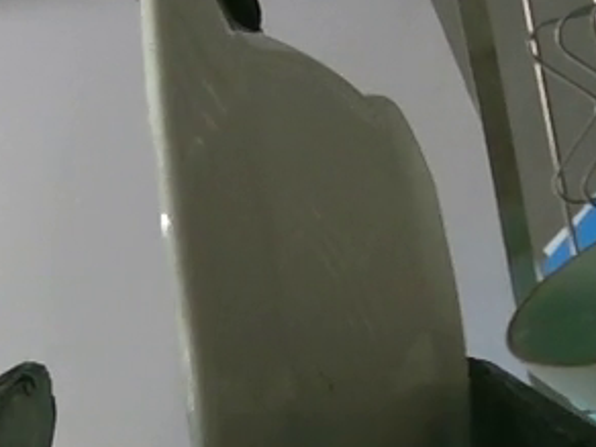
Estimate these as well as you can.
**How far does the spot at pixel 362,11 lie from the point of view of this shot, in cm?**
About 82.7 centimeters

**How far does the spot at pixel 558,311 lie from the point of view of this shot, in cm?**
About 35.5 centimeters

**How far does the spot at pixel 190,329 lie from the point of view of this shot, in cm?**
About 9.1 centimeters

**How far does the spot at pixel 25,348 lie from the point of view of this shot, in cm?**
About 67.9 centimeters

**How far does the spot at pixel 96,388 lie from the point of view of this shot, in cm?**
About 66.0 centimeters

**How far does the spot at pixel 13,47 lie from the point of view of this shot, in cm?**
About 81.8 centimeters

